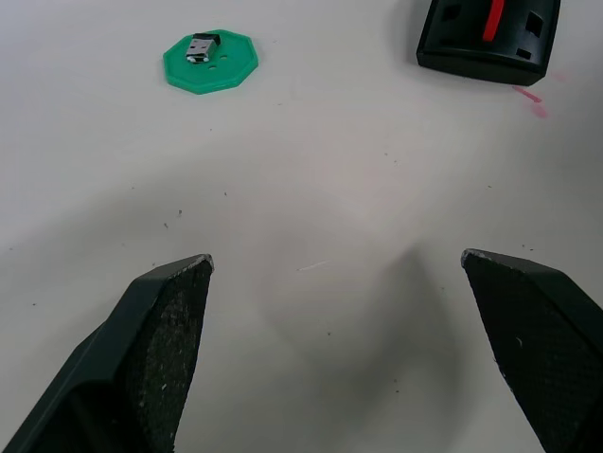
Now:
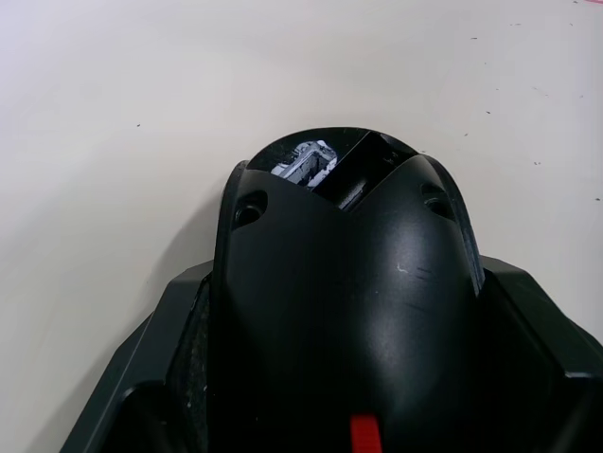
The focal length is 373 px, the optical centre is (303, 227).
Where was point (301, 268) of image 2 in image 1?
out of view
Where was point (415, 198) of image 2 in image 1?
out of view
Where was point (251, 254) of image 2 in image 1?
out of view
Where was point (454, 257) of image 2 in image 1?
out of view
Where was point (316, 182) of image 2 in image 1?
out of view
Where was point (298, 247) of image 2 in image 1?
out of view
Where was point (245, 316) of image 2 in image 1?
out of view
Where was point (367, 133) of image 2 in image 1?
out of view
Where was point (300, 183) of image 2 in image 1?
out of view
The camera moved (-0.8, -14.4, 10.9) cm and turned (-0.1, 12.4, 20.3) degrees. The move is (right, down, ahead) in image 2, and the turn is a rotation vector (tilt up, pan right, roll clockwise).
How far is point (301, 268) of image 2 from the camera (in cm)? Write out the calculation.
Same point in image 1: out of view, so can't triangulate
Estimated depth: about 7.8 cm
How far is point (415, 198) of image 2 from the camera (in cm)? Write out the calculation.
Same point in image 1: out of view, so can't triangulate
Estimated depth: about 8.9 cm
